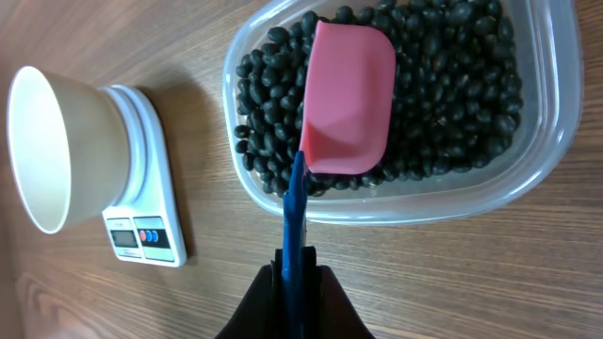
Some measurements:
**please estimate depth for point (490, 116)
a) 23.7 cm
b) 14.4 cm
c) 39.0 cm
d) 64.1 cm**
b

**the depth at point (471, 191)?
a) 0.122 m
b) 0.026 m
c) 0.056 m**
a

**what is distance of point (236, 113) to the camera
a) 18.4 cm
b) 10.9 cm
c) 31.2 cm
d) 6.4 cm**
a

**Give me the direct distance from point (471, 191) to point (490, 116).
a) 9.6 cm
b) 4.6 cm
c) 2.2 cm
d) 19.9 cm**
b

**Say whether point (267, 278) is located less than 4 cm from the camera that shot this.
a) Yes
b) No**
b

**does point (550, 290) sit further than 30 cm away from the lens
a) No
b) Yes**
a

